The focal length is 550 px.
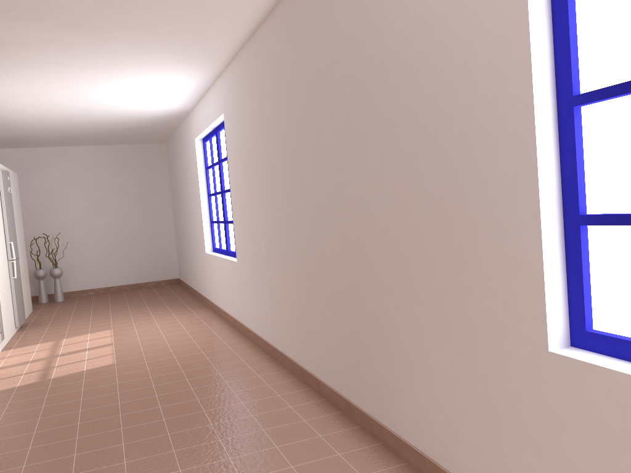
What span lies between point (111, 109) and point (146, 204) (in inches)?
132

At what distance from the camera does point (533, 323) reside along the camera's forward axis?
1.65 meters

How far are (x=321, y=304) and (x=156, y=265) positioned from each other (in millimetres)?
6898

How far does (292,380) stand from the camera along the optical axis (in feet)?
12.4

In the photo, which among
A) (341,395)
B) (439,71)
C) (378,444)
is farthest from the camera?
(341,395)

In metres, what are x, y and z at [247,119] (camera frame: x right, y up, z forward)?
(-0.55, 0.95, 4.45)

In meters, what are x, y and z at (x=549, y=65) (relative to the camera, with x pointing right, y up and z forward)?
(0.68, 0.49, 1.58)

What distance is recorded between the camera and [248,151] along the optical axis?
178 inches

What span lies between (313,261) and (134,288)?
22.6ft

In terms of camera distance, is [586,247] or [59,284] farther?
[59,284]

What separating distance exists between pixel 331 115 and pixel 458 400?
157 cm

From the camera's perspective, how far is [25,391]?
404cm

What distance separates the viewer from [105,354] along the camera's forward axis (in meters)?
4.97

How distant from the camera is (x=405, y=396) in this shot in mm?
2442

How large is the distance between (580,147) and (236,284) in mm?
4217

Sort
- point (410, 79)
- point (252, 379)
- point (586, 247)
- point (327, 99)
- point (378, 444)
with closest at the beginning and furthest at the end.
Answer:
point (586, 247)
point (410, 79)
point (378, 444)
point (327, 99)
point (252, 379)

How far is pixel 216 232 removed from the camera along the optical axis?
22.8 feet

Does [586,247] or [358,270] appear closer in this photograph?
[586,247]

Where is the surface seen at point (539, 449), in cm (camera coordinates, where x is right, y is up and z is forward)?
(69, -65, 168)

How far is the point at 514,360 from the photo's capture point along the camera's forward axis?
1.75 metres

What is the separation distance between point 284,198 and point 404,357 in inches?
65.7

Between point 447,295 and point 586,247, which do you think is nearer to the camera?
point 586,247

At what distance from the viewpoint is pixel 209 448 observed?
9.18ft
